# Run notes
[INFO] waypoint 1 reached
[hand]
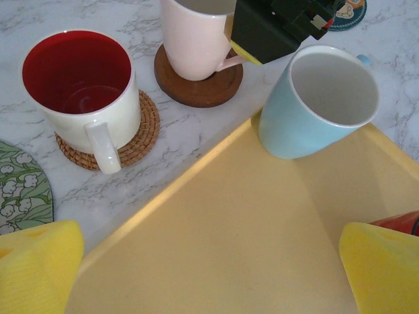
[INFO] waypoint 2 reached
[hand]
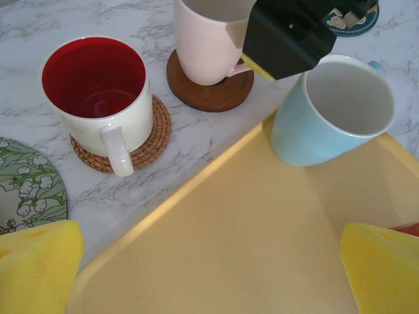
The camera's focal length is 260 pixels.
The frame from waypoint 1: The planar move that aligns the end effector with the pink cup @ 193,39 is 1.8cm left and 5.1cm up.
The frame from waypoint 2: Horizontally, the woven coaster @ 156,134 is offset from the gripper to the left.
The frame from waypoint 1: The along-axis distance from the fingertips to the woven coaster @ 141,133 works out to 18.0cm.
